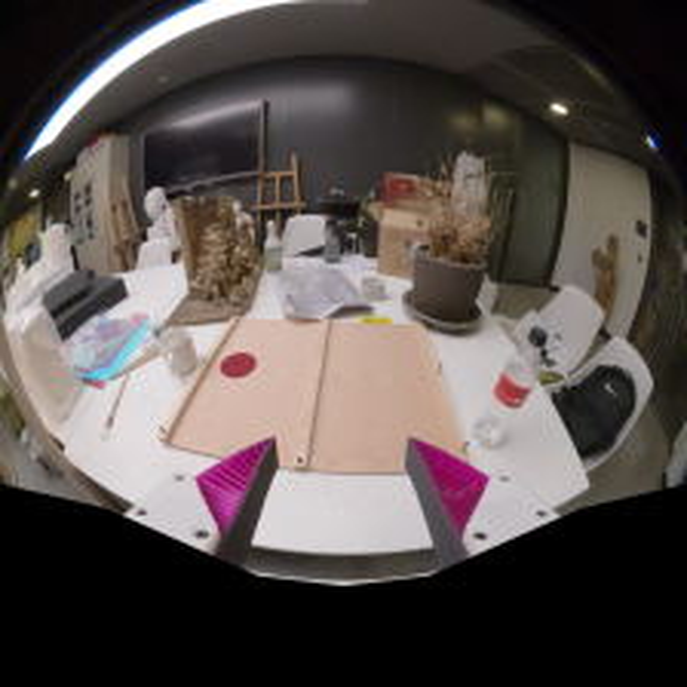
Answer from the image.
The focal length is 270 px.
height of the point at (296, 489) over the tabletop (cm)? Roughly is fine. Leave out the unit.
0
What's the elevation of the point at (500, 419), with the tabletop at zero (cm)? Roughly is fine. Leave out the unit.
8
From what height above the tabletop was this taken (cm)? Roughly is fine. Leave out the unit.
40
